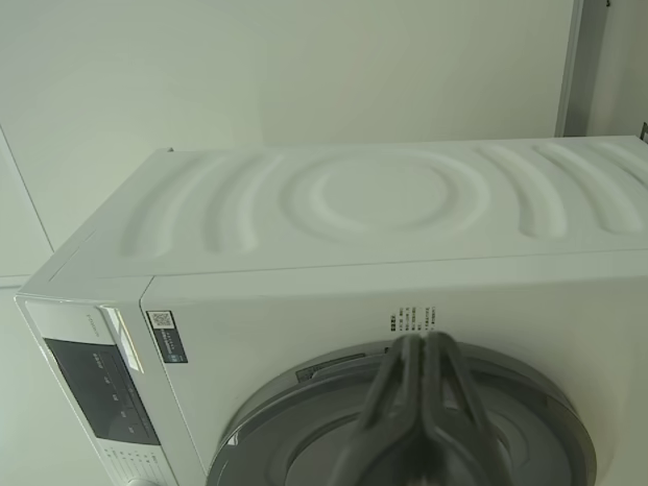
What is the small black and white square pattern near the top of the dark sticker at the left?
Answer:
It is a QR code.
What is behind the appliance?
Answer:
A plain, pale wall.
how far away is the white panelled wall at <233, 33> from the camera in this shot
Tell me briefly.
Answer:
From the viewpoint of this photo, the white panelled wall at <233, 33> is 984 millimeters away.
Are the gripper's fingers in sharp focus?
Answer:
No, the gripper's fingers look blurry.
